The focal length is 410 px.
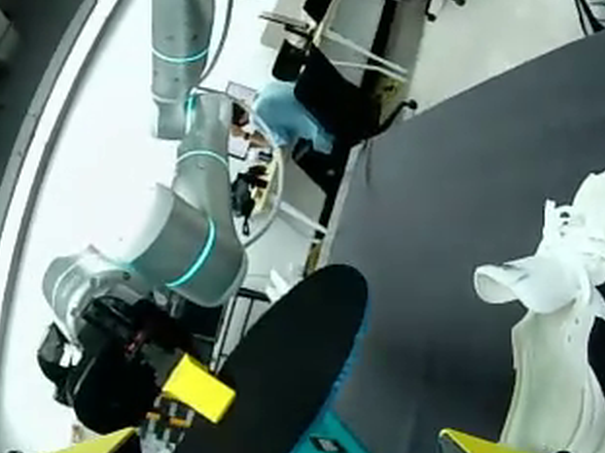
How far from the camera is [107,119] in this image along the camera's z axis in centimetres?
305.2

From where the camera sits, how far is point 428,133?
2.570 ft

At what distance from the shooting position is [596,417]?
22.1 cm

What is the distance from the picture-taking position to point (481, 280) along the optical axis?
11.11 inches

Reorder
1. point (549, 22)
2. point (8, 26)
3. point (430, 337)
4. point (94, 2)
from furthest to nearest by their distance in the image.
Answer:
point (94, 2) → point (8, 26) → point (549, 22) → point (430, 337)

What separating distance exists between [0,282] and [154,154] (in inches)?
63.10

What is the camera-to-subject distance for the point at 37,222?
2878 mm

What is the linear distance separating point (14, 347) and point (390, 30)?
4.637 metres

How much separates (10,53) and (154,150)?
1489mm

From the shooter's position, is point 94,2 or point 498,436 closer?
point 498,436

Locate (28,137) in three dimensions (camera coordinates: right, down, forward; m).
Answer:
(-2.023, -0.742, 2.534)

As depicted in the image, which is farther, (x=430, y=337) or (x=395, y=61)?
(x=395, y=61)

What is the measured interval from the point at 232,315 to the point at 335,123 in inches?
64.82

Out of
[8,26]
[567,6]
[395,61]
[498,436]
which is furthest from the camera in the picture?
[395,61]

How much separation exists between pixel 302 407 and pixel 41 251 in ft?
11.282

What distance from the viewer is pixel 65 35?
2624mm

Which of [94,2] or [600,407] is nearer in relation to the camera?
[600,407]

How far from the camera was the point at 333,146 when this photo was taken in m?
2.586

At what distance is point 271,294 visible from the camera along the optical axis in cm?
314.4

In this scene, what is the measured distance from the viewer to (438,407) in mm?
485

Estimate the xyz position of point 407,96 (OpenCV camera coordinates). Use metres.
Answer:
(0.776, -0.985, 2.895)

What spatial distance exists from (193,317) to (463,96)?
8.327 feet

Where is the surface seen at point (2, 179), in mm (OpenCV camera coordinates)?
(-2208, -429, 2461)
